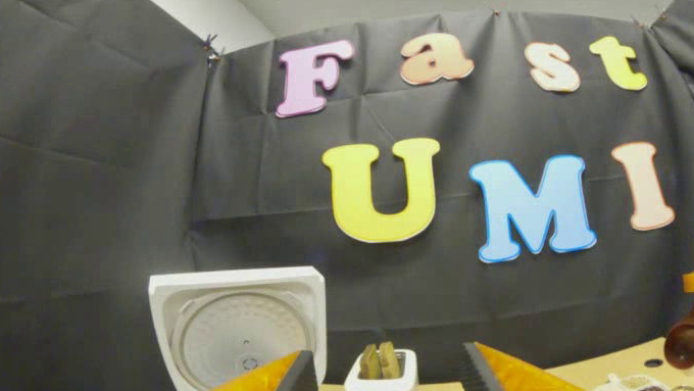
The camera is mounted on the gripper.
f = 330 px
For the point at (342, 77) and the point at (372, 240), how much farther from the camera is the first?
approximately 8.0 inches

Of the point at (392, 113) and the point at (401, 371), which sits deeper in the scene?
the point at (392, 113)

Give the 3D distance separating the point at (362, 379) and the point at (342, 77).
approximately 43.1 inches

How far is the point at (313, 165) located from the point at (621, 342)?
approximately 46.7 inches

